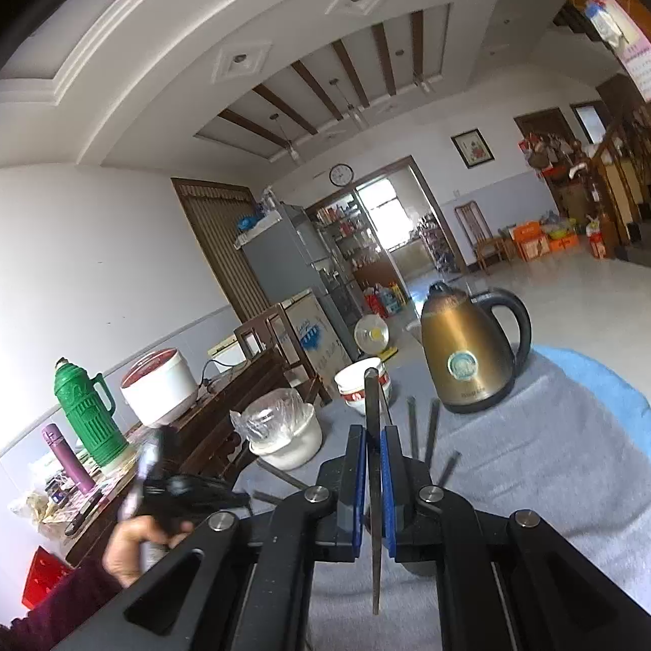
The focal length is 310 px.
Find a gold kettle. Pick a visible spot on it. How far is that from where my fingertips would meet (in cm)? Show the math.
Where the fingertips would meet: at (371, 437), depth ≈ 12.9 cm
Gold kettle: at (465, 354), depth ≈ 50.9 cm
Forward = object depth - fingertip depth = 50.9 - 12.9 = 38.0 cm
Right of the fingertips ≈ 16.3 cm
Down from the fingertips ≈ -3.2 cm
Straight-line distance = √(forward² + right² + down²) = √(38.0² + 16.3² + (-3.2)²) = 41.5 cm
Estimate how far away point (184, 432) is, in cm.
65.4
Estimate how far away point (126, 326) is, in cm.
149.1
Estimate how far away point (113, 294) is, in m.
1.44
